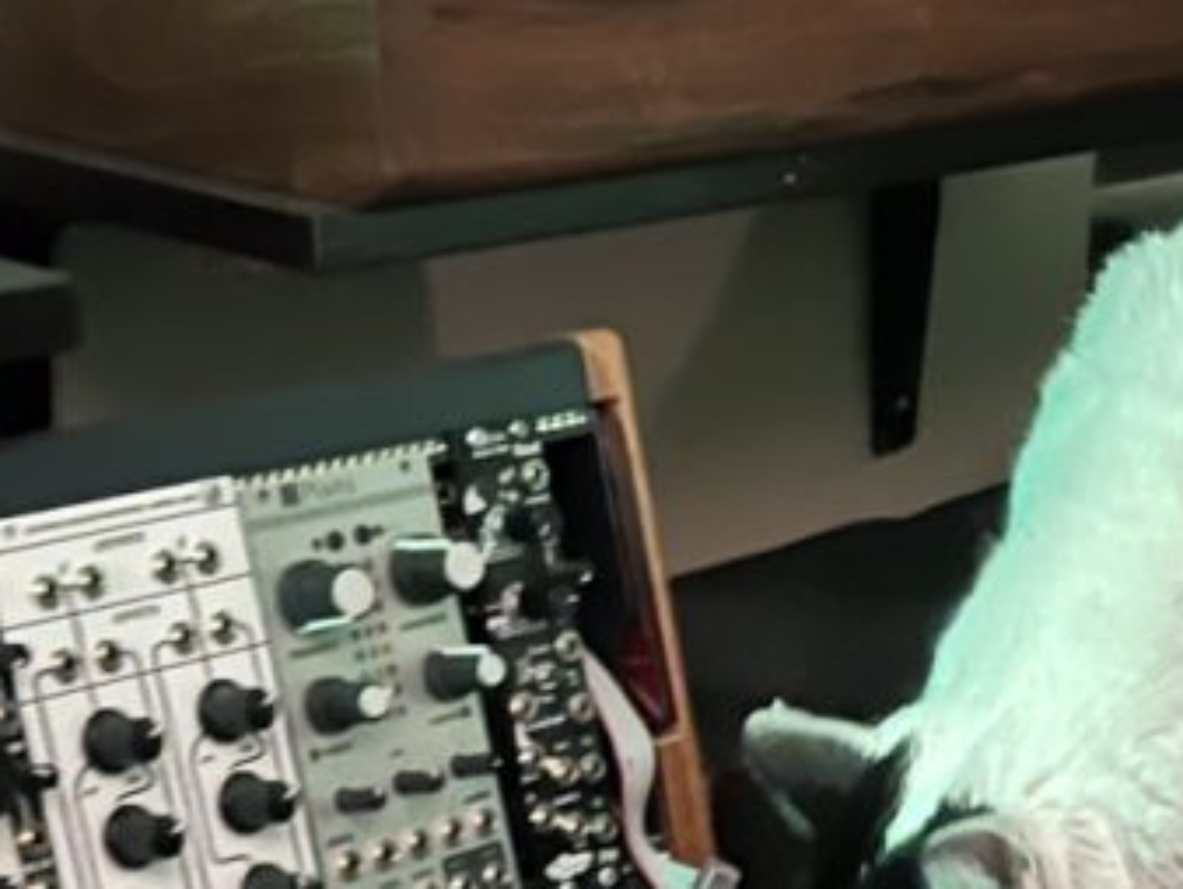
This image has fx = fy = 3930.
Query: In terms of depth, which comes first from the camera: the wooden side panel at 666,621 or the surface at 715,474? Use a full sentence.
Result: Comparing the wooden side panel at 666,621 with the surface at 715,474, the nearer to the camera is the wooden side panel at 666,621.
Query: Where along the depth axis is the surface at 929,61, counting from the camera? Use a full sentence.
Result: Along the camera's viewing axis, the surface at 929,61 is 42.2 inches out.
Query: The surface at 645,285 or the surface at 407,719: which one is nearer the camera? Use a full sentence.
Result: Between the surface at 645,285 and the surface at 407,719, the one more in the foreground is the surface at 407,719.
